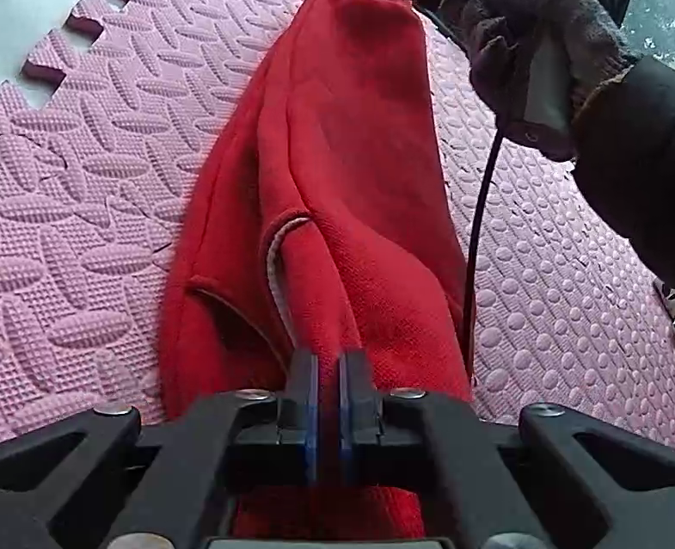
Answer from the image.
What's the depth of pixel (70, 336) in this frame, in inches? 8.4 inches
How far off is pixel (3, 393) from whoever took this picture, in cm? 18.5 centimetres
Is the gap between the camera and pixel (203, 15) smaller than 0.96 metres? Yes
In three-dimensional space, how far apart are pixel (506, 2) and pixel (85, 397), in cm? 31.0 centimetres
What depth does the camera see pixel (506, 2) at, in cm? 34.6 centimetres
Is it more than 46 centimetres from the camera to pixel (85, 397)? No
